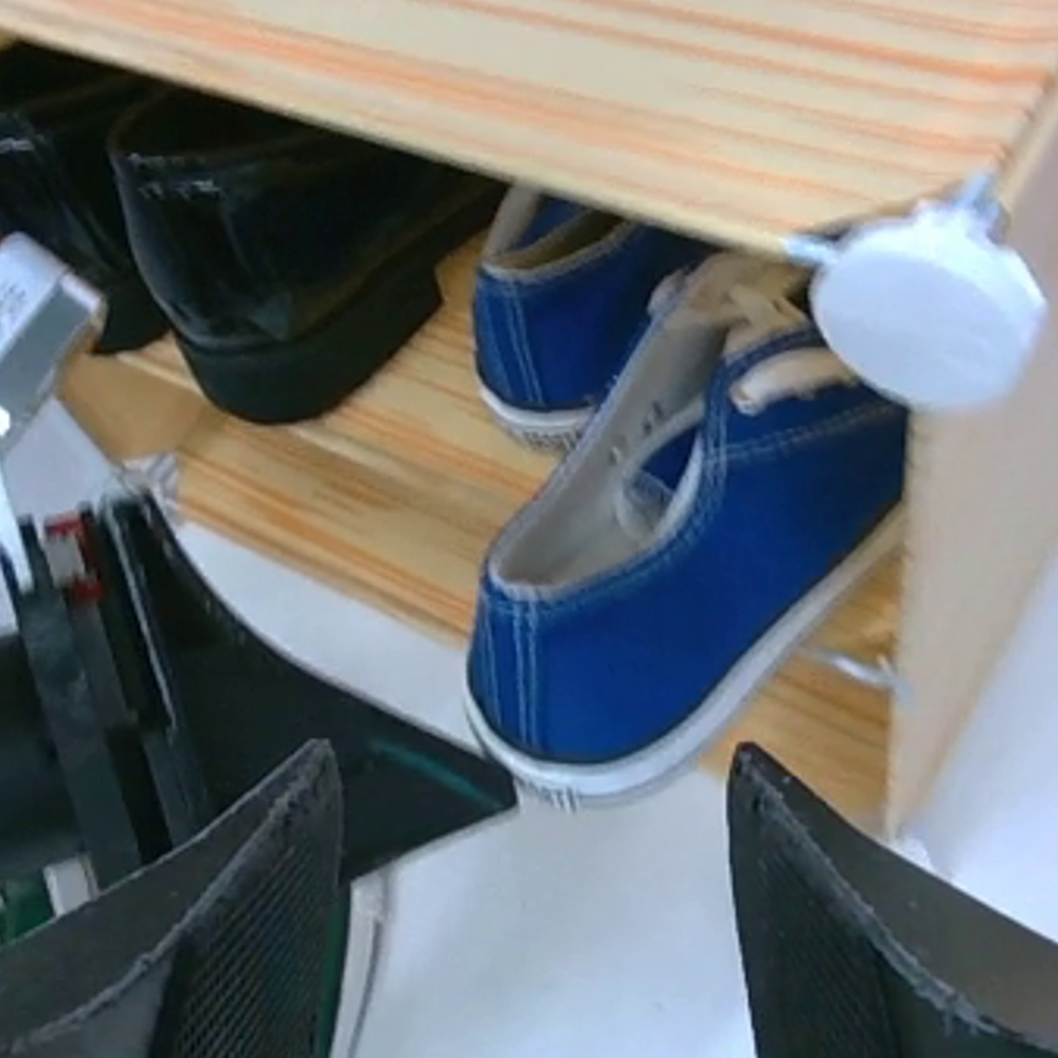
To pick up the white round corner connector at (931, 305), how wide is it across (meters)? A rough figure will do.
0.04 meters
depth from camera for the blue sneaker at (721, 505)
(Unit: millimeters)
308 millimeters
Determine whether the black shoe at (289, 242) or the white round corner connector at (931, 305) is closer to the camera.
the white round corner connector
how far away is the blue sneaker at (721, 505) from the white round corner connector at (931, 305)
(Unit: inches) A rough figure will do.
4 inches
